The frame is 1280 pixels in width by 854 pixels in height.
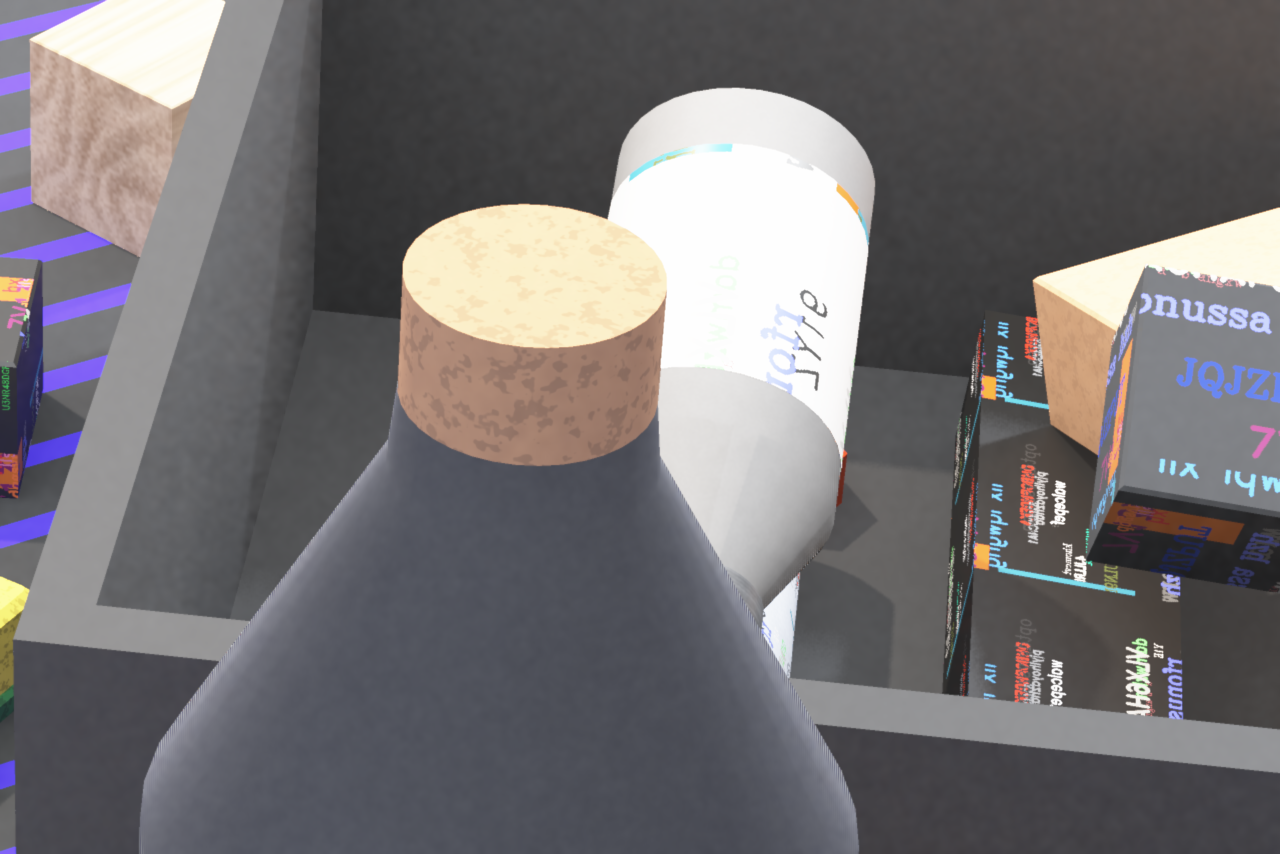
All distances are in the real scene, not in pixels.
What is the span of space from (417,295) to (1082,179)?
1.768ft

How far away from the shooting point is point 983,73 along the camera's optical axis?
1026mm

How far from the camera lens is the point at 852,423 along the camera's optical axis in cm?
105.2

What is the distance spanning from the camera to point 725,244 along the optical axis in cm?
87.8

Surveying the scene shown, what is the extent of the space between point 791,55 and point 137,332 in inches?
8.90

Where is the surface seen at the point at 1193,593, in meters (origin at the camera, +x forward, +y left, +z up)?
(1.006, -0.121, -0.036)

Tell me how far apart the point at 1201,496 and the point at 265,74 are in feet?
0.72

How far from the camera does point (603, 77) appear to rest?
1035mm

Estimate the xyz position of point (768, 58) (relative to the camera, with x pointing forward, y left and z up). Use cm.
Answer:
(102.8, -2.9, 8.2)

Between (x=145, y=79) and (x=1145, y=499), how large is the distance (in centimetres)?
32.1

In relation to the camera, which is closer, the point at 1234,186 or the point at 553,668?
the point at 553,668

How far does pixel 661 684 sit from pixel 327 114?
53.0 centimetres

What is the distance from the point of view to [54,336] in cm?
106.5

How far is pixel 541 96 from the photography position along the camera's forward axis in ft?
3.41

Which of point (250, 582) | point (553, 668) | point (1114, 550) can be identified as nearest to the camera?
point (553, 668)

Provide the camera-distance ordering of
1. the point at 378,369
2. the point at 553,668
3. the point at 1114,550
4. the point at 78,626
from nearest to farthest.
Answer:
1. the point at 553,668
2. the point at 78,626
3. the point at 1114,550
4. the point at 378,369

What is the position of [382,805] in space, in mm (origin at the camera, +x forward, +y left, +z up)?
(528, 29, -43)

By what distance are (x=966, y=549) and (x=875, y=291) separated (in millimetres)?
110

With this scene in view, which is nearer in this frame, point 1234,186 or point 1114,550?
point 1114,550

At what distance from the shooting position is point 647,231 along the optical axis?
2.910 ft

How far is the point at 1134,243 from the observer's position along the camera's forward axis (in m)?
1.05

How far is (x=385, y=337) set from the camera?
1.07 meters

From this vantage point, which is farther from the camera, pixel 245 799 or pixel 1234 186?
pixel 1234 186
